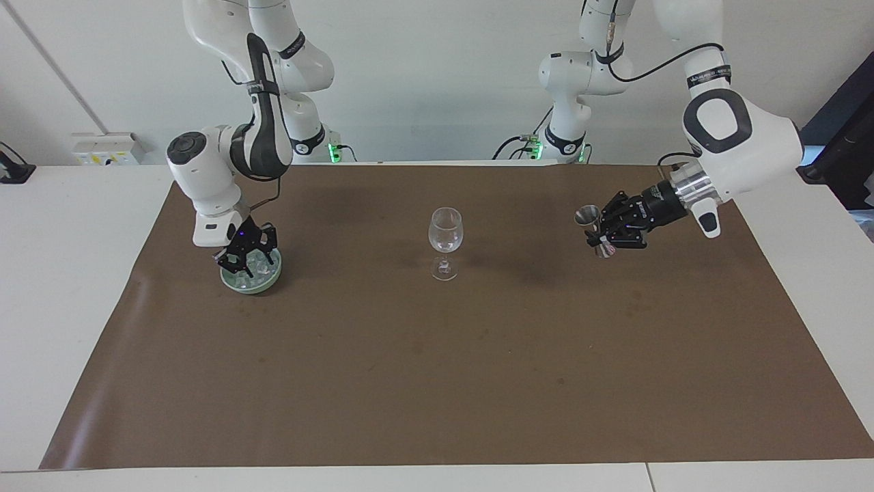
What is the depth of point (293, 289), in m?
0.997
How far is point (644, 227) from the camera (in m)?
0.748
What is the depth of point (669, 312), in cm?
97.7
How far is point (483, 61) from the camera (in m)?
1.649
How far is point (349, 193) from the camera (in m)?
1.177
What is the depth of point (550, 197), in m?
1.183
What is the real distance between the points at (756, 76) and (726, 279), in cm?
124.3
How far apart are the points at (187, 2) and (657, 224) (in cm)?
90.8
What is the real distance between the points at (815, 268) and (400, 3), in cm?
147.2
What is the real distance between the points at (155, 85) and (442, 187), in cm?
131.7
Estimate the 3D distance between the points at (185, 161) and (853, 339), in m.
1.439
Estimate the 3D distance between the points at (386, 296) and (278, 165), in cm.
38.1
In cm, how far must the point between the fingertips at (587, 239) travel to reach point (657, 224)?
13.1
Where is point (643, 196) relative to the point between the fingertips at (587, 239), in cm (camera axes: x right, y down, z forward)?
6.9, -7.6, -8.6
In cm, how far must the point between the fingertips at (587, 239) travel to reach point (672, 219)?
15.5
